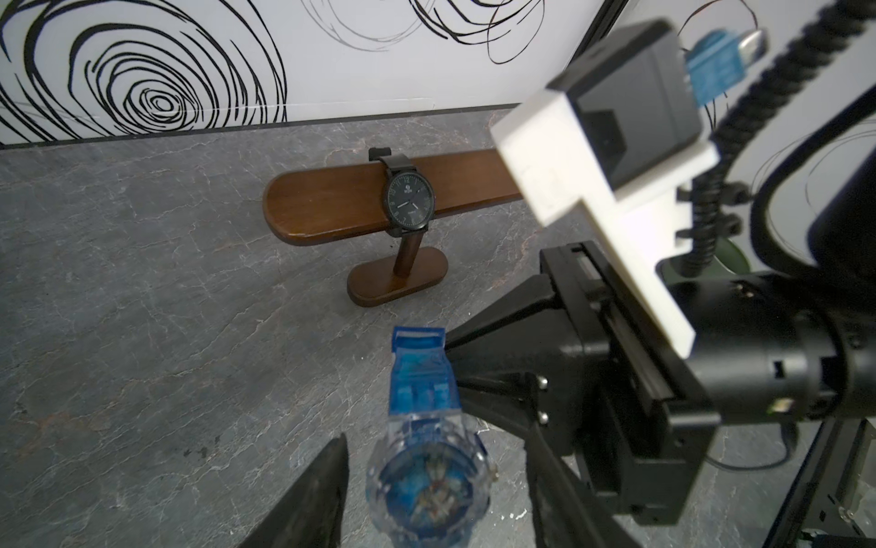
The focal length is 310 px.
With +z pointing forward from the camera, does the translucent blue watch at (430, 466) have the lesser z coordinate compared with the black watch at (409, 195)? -> yes
Suppose a cable pulls the translucent blue watch at (430, 466) and the black watch at (409, 195) toward the lens at the same speed. Does the black watch at (409, 195) arrive first? -> no
